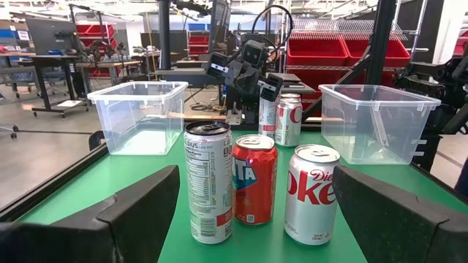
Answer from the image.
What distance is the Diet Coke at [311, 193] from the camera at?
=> approximately 27.8 cm
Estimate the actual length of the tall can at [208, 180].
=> approximately 15.8 cm
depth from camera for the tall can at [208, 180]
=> approximately 27.2 cm
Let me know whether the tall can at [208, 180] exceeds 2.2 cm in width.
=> yep
